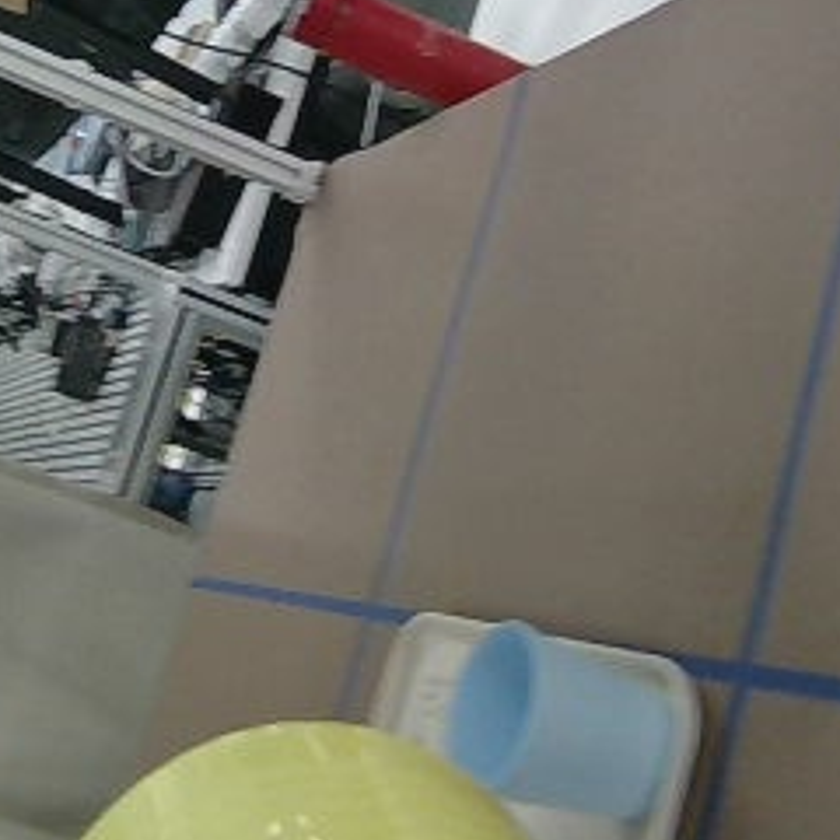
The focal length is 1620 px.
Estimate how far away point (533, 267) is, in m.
1.047
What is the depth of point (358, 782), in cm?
17.6
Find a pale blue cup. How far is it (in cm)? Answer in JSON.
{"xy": [554, 726], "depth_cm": 70.0}
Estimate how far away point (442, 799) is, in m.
0.176
